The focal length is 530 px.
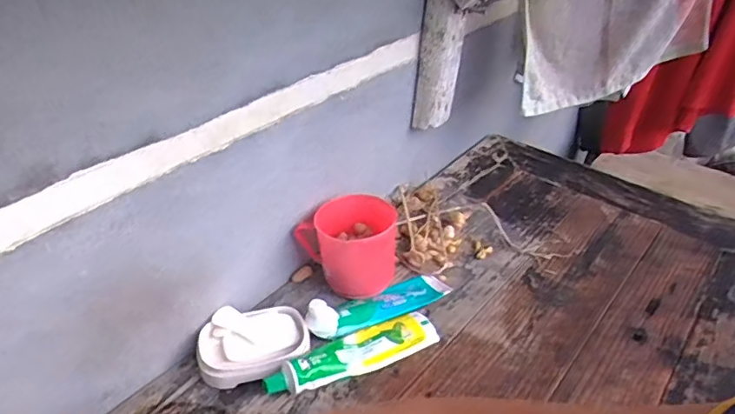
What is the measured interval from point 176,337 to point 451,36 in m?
0.50

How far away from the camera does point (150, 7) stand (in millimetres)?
406

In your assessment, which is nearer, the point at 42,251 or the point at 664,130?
the point at 42,251

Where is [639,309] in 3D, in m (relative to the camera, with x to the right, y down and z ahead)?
(0.345, 0.129, 0.672)

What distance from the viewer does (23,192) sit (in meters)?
0.39

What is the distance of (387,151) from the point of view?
0.76m

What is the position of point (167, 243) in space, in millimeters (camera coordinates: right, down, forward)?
(-191, 34, 507)

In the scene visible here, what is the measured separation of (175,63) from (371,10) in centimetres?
25.9

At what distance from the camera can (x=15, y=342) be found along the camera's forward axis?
1.393ft

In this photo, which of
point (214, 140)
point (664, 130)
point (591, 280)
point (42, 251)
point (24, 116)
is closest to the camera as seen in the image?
point (24, 116)

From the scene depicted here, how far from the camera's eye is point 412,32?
2.231ft

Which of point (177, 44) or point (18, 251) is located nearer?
point (18, 251)

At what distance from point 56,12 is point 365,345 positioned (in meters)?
0.42

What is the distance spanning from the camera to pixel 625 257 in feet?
2.51

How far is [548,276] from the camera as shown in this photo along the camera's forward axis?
0.71m

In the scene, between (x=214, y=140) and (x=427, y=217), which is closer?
(x=214, y=140)

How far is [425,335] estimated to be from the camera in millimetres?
605

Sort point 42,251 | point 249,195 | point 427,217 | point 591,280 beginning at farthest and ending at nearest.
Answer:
1. point 427,217
2. point 591,280
3. point 249,195
4. point 42,251

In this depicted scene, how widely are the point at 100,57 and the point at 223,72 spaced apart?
0.367 ft

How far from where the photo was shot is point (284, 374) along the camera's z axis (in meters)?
0.54

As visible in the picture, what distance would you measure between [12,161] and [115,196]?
0.09 meters

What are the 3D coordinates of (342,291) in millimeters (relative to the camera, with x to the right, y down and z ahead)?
(-31, 105, 658)

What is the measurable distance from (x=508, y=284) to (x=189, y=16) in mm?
489
